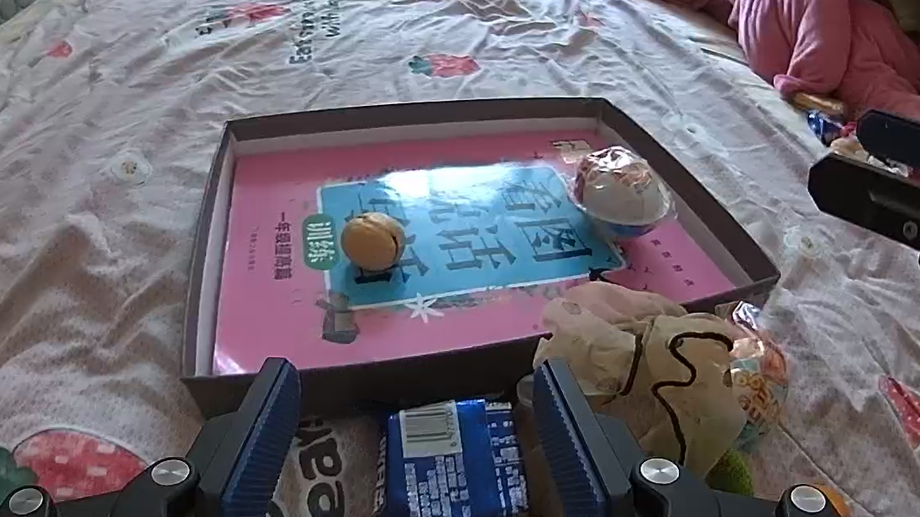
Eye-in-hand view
Prompt: Considering true physical size, which is larger: the blue snack packet at (450, 461) or the round sweet at (370, 239)?
Response: blue snack packet

Prompt: Which way, closer to the camera or farther from it, must the blue snack packet at (450, 461) be carried to arrive at the round sweet at (370, 239)?
Response: farther

Prompt: To bring the blue snack packet at (450, 461) over to the round sweet at (370, 239), does the robot need to move it down or up in the image?
Response: up

